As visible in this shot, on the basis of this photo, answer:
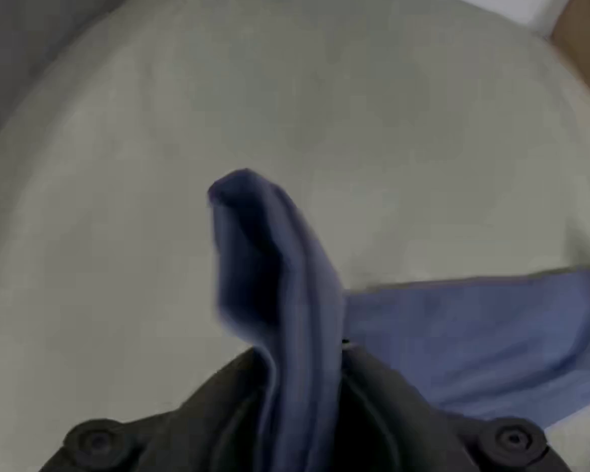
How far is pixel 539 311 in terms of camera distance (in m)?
0.224

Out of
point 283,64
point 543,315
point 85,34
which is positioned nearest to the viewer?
point 543,315

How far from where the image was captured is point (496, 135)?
32.0cm

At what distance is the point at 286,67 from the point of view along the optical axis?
0.339m

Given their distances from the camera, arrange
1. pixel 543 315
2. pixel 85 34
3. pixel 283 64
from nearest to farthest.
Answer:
1. pixel 543 315
2. pixel 283 64
3. pixel 85 34

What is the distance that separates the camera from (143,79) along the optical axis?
0.320m

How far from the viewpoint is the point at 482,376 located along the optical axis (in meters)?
0.207

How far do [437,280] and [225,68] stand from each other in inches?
14.09

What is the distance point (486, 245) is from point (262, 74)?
1.098 ft

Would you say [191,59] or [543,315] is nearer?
[543,315]

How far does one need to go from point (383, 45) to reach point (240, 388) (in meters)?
0.501

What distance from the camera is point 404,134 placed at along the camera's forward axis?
30.0 cm

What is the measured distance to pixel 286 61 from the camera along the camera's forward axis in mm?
346

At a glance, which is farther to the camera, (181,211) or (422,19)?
(422,19)

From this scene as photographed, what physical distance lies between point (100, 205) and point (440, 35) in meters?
0.654

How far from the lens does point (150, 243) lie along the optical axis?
0.745ft

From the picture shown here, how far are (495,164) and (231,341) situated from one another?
355 mm

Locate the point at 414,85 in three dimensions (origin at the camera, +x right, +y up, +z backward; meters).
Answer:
(0.171, 0.211, -0.345)

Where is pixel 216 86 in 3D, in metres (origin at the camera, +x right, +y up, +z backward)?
(-0.099, 0.184, -0.315)

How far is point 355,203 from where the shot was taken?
25.8 centimetres

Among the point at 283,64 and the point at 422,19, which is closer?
the point at 283,64

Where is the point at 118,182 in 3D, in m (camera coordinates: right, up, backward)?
(-0.178, 0.050, -0.249)

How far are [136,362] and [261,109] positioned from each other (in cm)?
28.0
